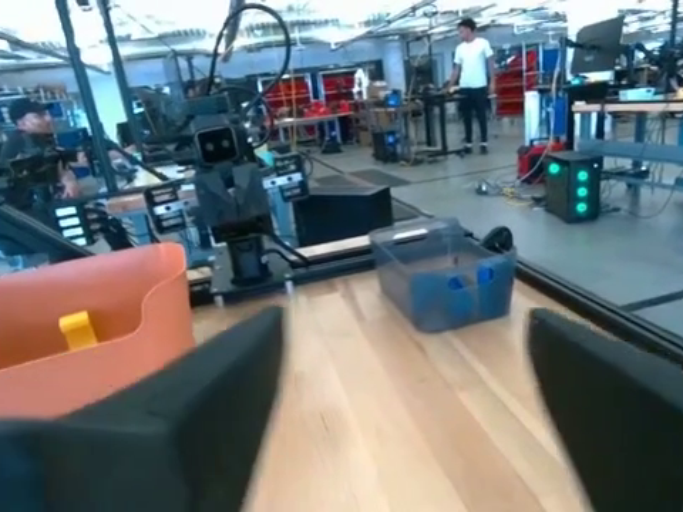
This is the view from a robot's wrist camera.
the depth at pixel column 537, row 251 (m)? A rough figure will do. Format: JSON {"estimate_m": 2.9}
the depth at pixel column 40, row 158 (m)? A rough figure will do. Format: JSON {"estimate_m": 1.8}
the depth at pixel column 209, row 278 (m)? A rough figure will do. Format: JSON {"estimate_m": 0.8}
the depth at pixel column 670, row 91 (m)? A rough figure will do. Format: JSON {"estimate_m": 3.0}
